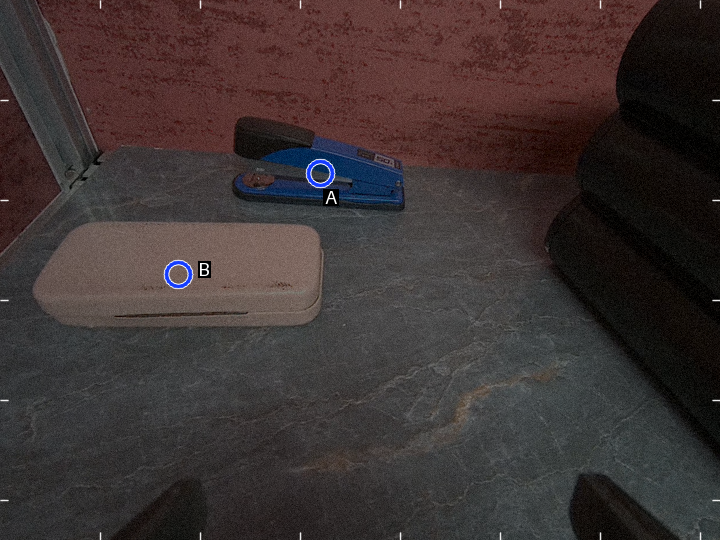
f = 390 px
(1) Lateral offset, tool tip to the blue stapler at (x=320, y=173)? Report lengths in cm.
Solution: 6.2 left
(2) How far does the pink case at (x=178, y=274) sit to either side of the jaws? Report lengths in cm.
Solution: 13.0 left
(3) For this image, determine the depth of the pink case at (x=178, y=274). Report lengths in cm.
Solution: 24.0
